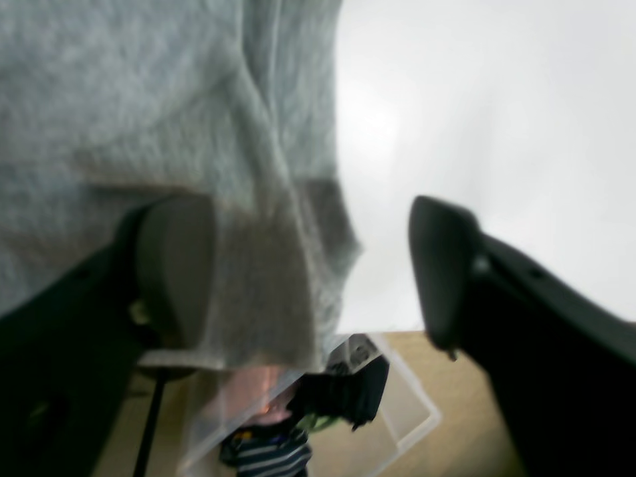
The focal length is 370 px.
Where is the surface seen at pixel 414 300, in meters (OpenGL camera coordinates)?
(0.045, -0.029, -0.171)

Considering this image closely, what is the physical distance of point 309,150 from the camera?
0.437ft

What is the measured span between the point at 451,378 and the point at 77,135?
1077 millimetres

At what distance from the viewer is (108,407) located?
7.0cm

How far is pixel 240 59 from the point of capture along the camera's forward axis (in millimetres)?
118

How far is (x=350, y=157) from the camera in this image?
0.461ft

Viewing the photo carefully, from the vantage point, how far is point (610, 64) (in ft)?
0.51

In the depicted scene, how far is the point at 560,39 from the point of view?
14.6cm

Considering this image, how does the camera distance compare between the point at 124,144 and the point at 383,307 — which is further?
the point at 383,307

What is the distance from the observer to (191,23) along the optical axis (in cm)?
11.2

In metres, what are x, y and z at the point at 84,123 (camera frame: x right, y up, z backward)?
(-0.074, 0.036, -0.114)

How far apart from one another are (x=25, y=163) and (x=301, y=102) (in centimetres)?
9.1

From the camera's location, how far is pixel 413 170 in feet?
0.49

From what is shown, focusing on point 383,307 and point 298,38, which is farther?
point 383,307

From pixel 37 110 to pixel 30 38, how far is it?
20 mm

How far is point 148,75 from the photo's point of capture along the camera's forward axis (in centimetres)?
11.4

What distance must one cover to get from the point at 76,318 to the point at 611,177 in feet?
0.72

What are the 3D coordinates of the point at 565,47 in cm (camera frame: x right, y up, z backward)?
(9.9, 7.6, -14.8)

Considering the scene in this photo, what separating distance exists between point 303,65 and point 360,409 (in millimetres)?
801
